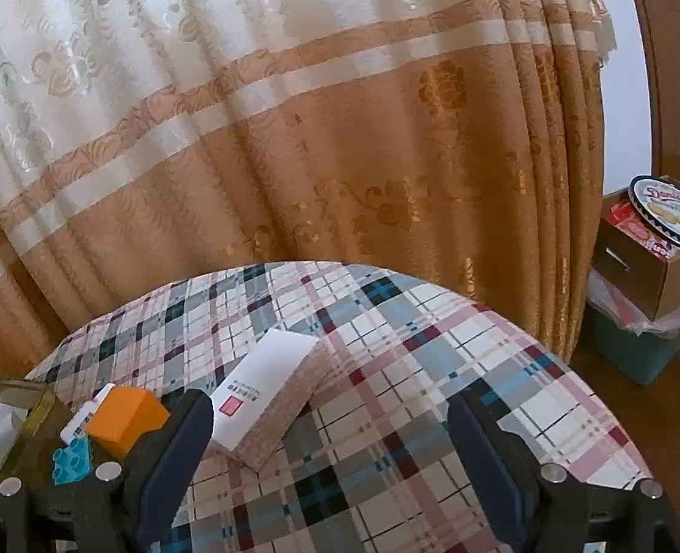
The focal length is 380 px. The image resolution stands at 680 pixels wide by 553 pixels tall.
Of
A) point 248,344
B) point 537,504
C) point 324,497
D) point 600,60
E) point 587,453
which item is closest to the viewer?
point 537,504

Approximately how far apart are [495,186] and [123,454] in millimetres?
566

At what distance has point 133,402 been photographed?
0.608 ft

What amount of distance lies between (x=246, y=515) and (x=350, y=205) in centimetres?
44.2

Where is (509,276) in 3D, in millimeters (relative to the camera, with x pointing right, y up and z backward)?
(293, 3, -602)

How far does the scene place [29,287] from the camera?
375 millimetres

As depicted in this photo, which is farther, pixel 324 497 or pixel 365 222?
pixel 365 222

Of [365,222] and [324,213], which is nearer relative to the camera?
[324,213]

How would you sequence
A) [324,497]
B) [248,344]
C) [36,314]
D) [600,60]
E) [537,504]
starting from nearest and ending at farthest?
1. [537,504]
2. [324,497]
3. [248,344]
4. [36,314]
5. [600,60]

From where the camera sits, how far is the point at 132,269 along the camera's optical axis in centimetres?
38.4

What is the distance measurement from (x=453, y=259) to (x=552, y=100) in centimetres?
32.0

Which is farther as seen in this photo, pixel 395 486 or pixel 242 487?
pixel 242 487

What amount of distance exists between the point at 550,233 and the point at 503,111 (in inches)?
8.47

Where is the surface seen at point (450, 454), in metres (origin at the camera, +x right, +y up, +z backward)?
(0.048, -0.075, -0.142)

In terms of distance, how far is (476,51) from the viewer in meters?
0.41

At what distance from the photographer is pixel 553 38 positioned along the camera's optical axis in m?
0.41

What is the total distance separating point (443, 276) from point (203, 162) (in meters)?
0.43

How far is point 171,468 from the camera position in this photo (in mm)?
75

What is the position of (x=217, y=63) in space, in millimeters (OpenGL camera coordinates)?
(-129, 231, -341)

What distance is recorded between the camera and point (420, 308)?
0.22 metres

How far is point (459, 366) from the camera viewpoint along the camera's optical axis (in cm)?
17.7

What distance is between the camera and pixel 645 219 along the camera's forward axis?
58.4cm

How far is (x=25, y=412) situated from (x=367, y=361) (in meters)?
0.33
